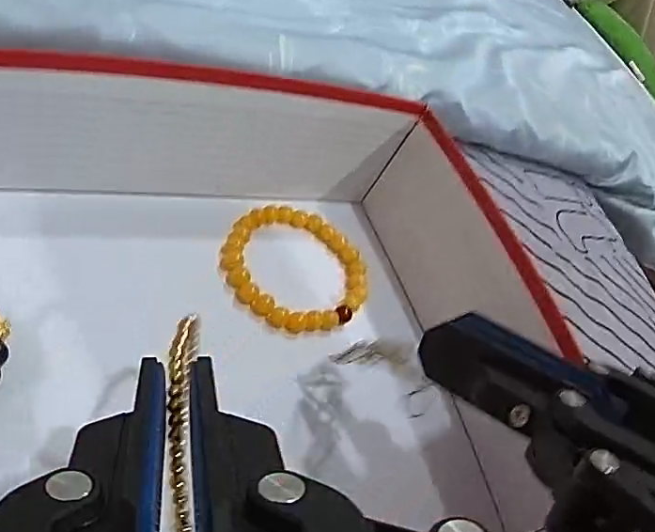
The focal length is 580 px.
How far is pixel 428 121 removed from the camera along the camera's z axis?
9.91 inches

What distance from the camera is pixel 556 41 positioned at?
658 mm

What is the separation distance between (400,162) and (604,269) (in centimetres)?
21.7

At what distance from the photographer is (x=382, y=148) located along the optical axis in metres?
0.26

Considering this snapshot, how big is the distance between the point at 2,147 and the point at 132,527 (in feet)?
0.52

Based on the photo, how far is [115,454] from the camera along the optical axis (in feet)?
0.27

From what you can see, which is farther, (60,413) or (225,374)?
(225,374)

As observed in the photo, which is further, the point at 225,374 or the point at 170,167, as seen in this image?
the point at 170,167

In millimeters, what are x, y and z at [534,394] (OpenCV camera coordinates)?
(54, 33, 140)

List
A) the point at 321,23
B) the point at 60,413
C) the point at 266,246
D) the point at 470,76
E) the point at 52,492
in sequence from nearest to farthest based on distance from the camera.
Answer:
the point at 52,492 < the point at 60,413 < the point at 266,246 < the point at 321,23 < the point at 470,76

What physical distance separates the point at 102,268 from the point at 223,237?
0.178 ft

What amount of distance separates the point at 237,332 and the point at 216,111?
0.269 ft

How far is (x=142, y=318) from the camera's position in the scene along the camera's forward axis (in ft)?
0.63

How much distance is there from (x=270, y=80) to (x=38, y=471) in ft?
0.51

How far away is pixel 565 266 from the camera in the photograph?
1.192ft

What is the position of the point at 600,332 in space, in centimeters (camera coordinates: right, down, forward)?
(17.7, 4.3, 34.0)

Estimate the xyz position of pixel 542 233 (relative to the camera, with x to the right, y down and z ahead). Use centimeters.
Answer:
(14.7, -1.9, 37.2)

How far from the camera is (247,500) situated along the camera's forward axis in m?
0.08

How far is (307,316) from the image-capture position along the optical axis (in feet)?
0.74

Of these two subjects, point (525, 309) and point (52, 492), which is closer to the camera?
point (52, 492)

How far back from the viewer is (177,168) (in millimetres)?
220

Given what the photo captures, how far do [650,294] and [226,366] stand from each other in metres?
0.38

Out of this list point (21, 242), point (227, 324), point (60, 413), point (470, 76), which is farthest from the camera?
point (470, 76)
